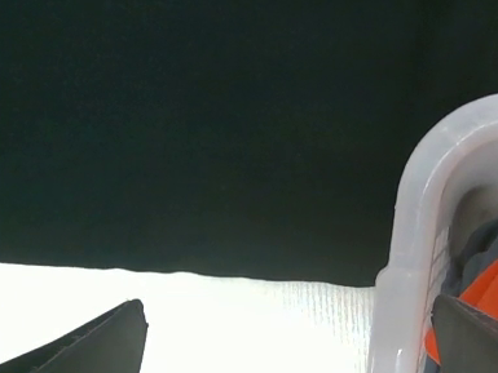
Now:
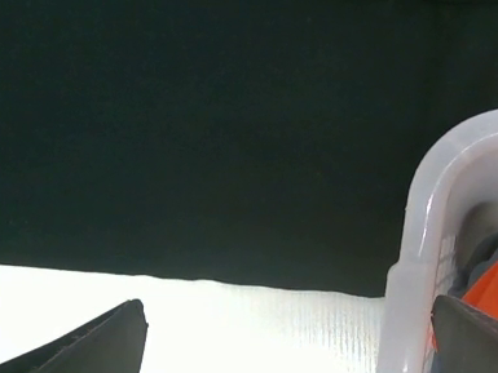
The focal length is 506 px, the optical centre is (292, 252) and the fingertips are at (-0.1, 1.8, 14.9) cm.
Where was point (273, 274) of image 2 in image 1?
[256, 265]
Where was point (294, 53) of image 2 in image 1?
[269, 24]
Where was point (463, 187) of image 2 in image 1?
[458, 178]
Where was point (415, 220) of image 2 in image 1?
[406, 221]
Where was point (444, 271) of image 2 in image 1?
[437, 269]
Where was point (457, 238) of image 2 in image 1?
[450, 227]
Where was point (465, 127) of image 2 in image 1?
[459, 115]
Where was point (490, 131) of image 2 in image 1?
[488, 119]
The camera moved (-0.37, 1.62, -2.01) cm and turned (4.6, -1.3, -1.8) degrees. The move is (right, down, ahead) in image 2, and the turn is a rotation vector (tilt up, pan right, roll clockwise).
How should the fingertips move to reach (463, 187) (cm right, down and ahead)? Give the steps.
In image 1: (458, 178)
Lens distortion: small
With the camera's turn undone = (458, 178) rotated by (-4.6, 1.3, 1.8) degrees = (471, 224)
Disparity in y = 224 - 187 = 37 px
Pixels from centre = 224 - 252 = -28 px
Depth = (focal length * move down - pixels from centre * move ahead) / disparity = (506 * 1.62 - (-28) * (-2.01)) / 37 = (819.72 - 56.28) / 37 = 763.44 / 37 = 20.6 cm
Right of the camera = (x - centre x) * depth / focal length = (463 - 292) * 20.6 / 506 = 7.0 cm
Down from the camera = (y - centre y) * depth / focal length = (187 - 252) * 20.6 / 506 = -2.6 cm
Offset = (right, down, depth) - fingertips = (7.0, -2.6, 20.6) - (-0.1, 1.8, 14.9) = (7.1, -4.4, 5.7) cm
Between the fingers? no
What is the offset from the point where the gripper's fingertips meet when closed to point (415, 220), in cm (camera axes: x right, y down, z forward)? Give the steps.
In image 1: (406, 221)
Lens distortion: small
With the camera's turn undone = (406, 221) rotated by (-4.6, 1.3, 1.8) degrees = (418, 265)
Disparity in y = 265 - 220 = 45 px
Pixels from centre = 265 - 252 = 13 px
Depth = (focal length * move down - pixels from centre * move ahead) / disparity = (506 * 1.62 - 13 * (-2.01)) / 45 = (819.72 - (-26.13)) / 45 = 845.85 / 45 = 18.8 cm
Right of the camera = (x - centre x) * depth / focal length = (415 - 292) * 18.8 / 506 = 4.6 cm
Down from the camera = (y - centre y) * depth / focal length = (220 - 252) * 18.8 / 506 = -1.2 cm
Offset = (right, down, depth) - fingertips = (4.6, -1.2, 18.8) - (-0.1, 1.8, 14.9) = (4.7, -3.0, 3.9) cm
Between the fingers? no
